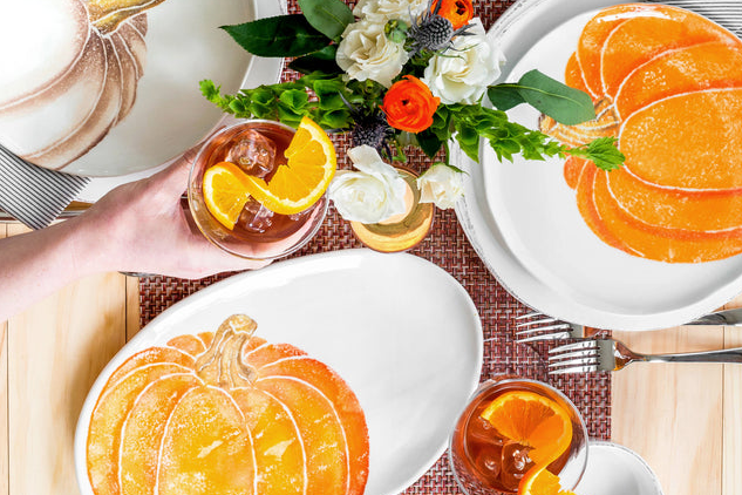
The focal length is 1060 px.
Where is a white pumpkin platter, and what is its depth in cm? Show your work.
Position in the image: (352, 337)
Edges: (99, 375), (482, 340)
Size in the image = sqrt((482 - 99)**2 + (375 - 340)**2) = 385 px
True size ~ 32.1 cm
Depth = focal length * true size / size in the image = 1060 * 32.1 / 385 = 88.4 cm
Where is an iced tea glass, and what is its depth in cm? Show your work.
Position in the image: (254, 216)
Edges: (230, 124), (273, 258)
Size in the image = sqrt((273 - 230)**2 + (258 - 124)**2) = 141 px
True size ~ 9.1 cm
Depth = focal length * true size / size in the image = 1060 * 9.1 / 141 = 68.4 cm
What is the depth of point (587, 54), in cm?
83.0
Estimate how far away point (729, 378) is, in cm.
90.0
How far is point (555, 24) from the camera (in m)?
0.839
